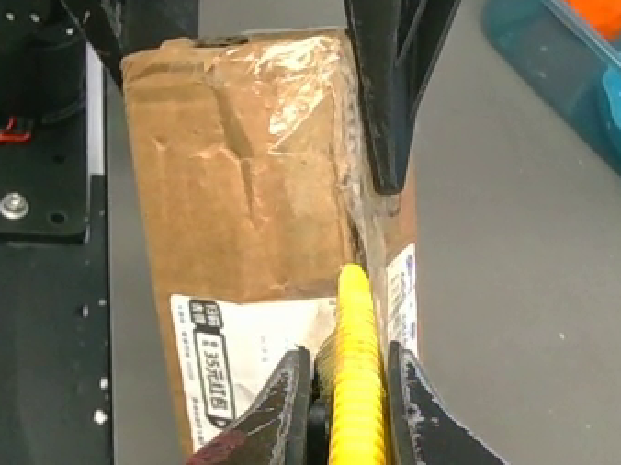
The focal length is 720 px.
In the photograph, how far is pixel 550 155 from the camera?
1.900 feet

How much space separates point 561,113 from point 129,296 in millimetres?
412

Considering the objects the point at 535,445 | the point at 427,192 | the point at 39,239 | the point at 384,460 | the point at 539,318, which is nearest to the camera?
the point at 384,460

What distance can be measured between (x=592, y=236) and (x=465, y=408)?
0.677 ft

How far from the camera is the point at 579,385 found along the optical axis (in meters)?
0.450

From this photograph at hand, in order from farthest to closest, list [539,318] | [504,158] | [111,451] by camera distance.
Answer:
[504,158] > [539,318] > [111,451]

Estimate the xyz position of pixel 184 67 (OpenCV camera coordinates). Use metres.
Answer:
(-0.034, -0.046, 0.206)

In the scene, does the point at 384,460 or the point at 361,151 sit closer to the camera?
the point at 384,460

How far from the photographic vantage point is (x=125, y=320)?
37.5cm

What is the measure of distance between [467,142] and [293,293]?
1.225 feet

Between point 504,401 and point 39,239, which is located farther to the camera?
point 504,401

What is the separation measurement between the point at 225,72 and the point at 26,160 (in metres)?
0.238

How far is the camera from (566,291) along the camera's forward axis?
0.495 m

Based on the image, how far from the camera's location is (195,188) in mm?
214

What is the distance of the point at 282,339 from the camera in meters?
0.216

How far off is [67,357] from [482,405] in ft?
0.758

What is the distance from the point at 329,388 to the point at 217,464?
0.149ft

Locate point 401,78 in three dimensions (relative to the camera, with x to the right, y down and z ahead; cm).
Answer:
(2.7, -4.6, 21.5)

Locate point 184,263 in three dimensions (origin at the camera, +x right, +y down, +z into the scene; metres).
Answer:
(-0.038, 0.010, 0.222)

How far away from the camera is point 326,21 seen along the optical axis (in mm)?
577

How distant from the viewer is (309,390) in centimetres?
12.1

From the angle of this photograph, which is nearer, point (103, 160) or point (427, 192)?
point (103, 160)

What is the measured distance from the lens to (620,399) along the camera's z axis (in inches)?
17.86
